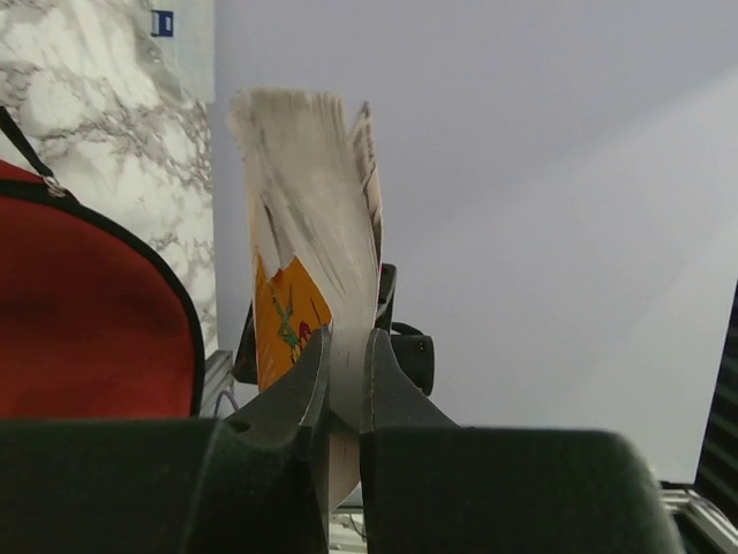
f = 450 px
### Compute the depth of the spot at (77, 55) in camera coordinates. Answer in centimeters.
39.0 cm

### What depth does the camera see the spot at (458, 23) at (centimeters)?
74.3 cm

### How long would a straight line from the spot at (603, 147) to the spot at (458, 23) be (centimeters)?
32.5 cm

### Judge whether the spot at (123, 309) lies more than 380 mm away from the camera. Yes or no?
No

